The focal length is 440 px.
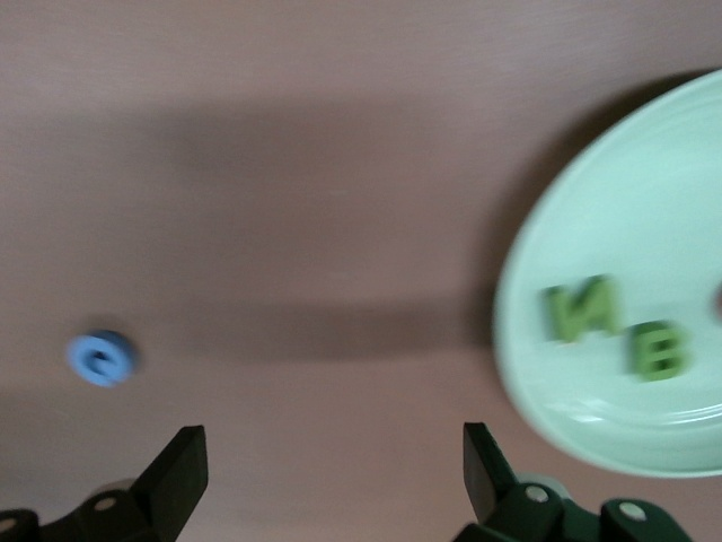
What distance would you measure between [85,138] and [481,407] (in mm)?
244

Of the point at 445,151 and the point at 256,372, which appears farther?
the point at 256,372

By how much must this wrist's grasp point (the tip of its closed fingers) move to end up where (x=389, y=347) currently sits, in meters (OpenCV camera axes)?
(0.025, -0.020, 0.071)

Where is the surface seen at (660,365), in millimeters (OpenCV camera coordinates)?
(151, 47, 220)

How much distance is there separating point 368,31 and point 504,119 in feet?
0.225

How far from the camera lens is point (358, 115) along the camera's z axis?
191 millimetres

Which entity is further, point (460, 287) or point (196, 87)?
point (460, 287)

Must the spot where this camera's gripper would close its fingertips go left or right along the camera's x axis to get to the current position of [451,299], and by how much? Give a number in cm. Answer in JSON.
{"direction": "right", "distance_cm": 5.5}

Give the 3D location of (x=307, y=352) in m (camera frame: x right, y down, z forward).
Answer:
(-0.031, 0.044, 0.239)

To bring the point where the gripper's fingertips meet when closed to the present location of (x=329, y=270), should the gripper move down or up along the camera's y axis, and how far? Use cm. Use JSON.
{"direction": "up", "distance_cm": 6.1}

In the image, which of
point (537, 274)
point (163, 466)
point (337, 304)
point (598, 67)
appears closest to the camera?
point (163, 466)

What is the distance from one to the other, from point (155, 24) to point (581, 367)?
25.7 centimetres

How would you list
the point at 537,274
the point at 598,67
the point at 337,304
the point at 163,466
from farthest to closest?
1. the point at 337,304
2. the point at 537,274
3. the point at 598,67
4. the point at 163,466

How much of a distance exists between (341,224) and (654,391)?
189mm

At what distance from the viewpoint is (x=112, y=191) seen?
211 mm

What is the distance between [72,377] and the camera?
0.839 feet

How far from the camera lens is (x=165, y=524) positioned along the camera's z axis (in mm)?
117

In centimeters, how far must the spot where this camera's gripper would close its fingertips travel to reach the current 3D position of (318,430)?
10.3

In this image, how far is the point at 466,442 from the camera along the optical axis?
13.9cm

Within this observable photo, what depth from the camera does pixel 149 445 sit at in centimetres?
27.2

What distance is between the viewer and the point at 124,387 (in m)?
0.256

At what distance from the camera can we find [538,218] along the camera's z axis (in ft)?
0.570

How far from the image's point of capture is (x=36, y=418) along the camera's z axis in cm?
27.0

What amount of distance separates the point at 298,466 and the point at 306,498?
1.09 inches

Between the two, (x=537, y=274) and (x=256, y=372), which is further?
(x=256, y=372)

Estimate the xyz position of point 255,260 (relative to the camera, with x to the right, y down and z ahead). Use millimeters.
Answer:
(-54, -6, 220)

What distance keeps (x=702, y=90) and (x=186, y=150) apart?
0.213m
